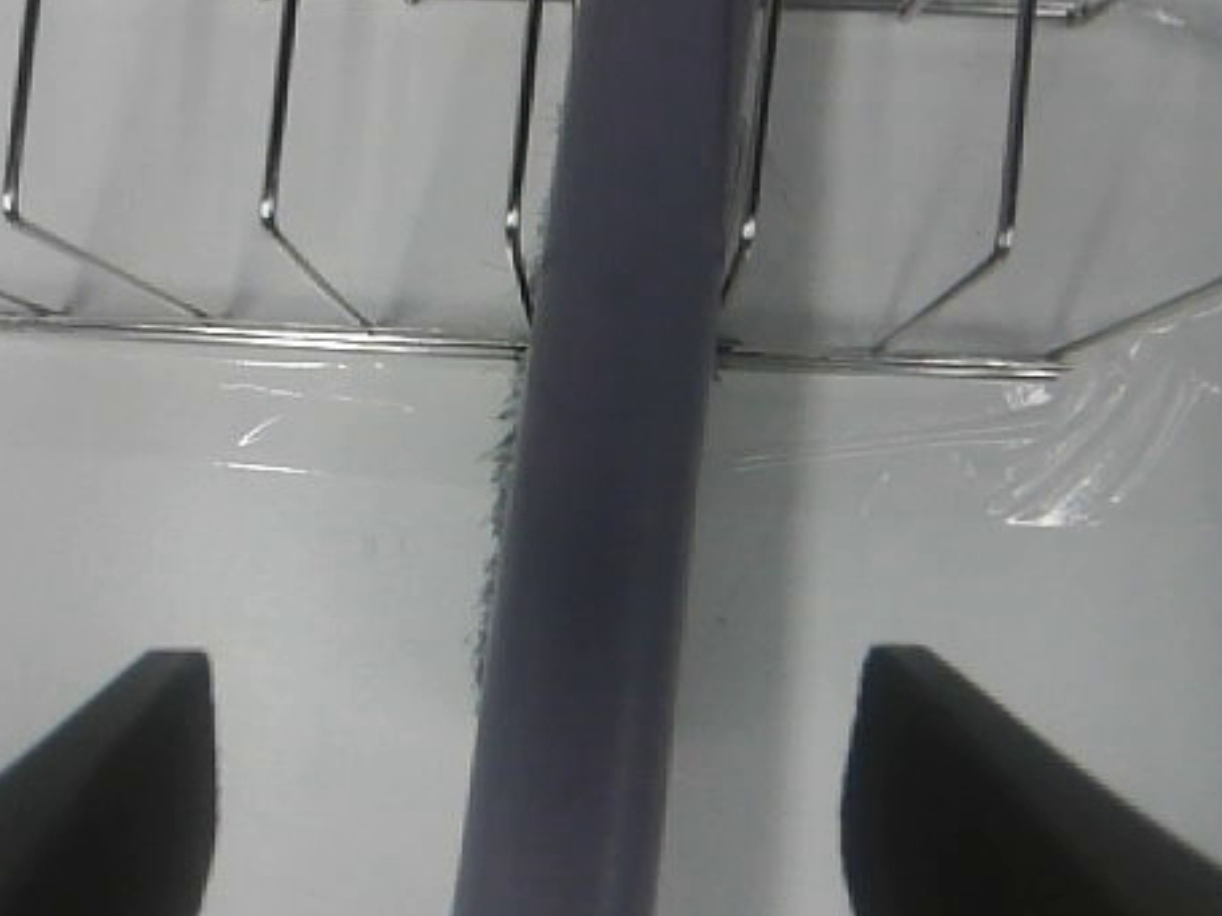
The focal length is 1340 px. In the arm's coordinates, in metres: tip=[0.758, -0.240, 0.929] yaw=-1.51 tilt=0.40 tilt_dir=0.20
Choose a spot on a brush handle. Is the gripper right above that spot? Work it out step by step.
Brush handle: pixel (608, 500)
Going straight down, the gripper lands at: (549, 621)
Gap right in the picture ≈ 0.009 m
Gap up in the picture ≈ 0.018 m
Picture right, in the arm's axes = (cos(yaw), sin(yaw)) = (cos(-1.51), sin(-1.51)) = (0.061, -0.998)
Picture up, in the arm's axes = (-sin(yaw), cos(yaw)) = (0.998, 0.061)
Move = gap right × picture right + gap up × picture up = 0.009 × (0.061, -0.998) + 0.018 × (0.998, 0.061) = (0.019, -0.008) m
Target = tip + move = (0.758, -0.240) + (0.019, -0.008) = (0.777, -0.248) m
Distance to move = √(0.019² + (-0.008)²) = 0.021 m
Lined up (within 0.02 m)? 0.021 ≥ 0.02, so no
